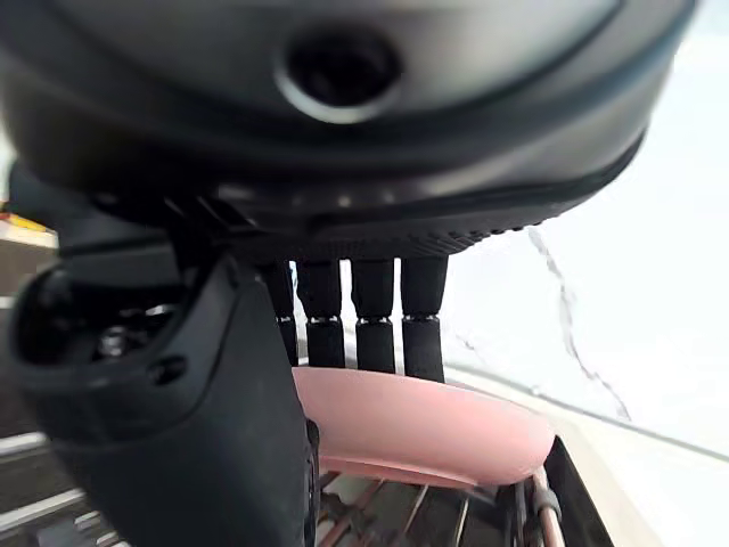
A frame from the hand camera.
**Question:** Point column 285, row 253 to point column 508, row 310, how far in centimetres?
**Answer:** 41.9 cm

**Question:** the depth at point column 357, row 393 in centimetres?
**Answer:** 10.8 cm

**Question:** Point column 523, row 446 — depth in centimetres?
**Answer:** 11.1 cm

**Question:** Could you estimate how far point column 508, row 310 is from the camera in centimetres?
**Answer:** 43.8 cm

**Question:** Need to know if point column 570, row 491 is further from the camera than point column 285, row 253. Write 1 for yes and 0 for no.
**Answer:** 1

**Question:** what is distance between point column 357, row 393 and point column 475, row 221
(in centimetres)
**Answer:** 6.7 cm

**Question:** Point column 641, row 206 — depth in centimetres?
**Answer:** 37.0 cm

